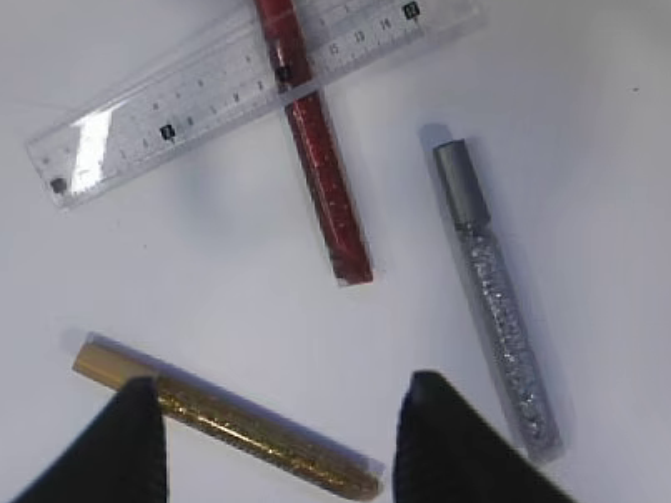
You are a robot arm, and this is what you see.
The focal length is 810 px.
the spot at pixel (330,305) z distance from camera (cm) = 32.2
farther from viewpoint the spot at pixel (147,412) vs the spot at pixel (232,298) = spot at pixel (232,298)
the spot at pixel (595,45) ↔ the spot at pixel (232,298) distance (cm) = 16.6
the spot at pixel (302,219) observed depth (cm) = 31.7
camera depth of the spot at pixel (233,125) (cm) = 30.7
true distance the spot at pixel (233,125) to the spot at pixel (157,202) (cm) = 4.3
